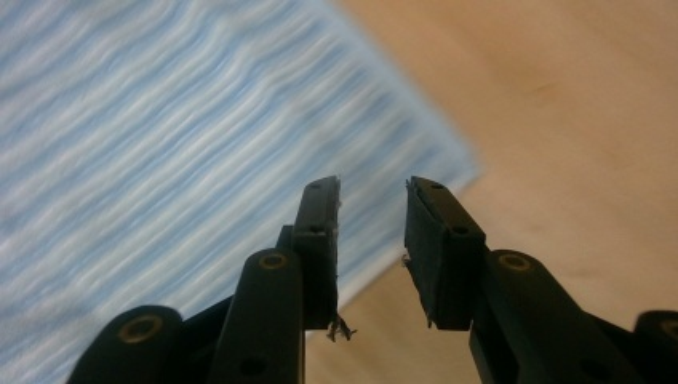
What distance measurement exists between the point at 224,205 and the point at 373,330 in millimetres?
103

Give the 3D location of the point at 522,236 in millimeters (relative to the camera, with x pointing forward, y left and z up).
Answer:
(190, -101, -24)

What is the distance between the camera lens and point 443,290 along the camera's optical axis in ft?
0.258

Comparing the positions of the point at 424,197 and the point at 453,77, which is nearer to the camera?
the point at 424,197

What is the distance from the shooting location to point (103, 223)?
0.184 metres

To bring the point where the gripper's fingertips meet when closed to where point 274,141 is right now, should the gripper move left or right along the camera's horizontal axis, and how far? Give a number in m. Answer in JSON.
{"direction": "left", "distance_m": 0.044}

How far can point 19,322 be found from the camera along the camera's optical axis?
176 mm

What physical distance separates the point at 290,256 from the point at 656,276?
8.70 inches

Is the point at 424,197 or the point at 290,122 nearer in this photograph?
the point at 424,197

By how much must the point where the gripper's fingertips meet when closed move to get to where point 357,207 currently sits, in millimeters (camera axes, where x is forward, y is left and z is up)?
(77, -1, -2)

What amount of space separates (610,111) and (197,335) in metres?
0.240

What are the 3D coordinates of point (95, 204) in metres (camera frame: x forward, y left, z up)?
(0.185, 0.130, -0.007)

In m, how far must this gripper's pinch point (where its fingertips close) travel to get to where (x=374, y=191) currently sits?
0.079

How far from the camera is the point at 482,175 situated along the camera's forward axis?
193mm

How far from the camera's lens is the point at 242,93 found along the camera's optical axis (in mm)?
195

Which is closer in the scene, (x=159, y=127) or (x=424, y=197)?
(x=424, y=197)

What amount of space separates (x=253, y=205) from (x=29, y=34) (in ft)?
0.524

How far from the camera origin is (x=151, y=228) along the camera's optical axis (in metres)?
0.184

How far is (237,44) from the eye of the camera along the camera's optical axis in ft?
0.650

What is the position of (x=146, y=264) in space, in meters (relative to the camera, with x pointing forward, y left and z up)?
(0.182, 0.101, -0.039)

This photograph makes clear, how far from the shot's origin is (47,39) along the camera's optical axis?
0.638 ft

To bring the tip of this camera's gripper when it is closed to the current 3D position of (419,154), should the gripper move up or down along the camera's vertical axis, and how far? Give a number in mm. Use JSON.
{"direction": "up", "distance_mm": 27}

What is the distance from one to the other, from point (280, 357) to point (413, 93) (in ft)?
0.577

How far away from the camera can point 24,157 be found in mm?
186

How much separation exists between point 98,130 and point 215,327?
0.577 feet
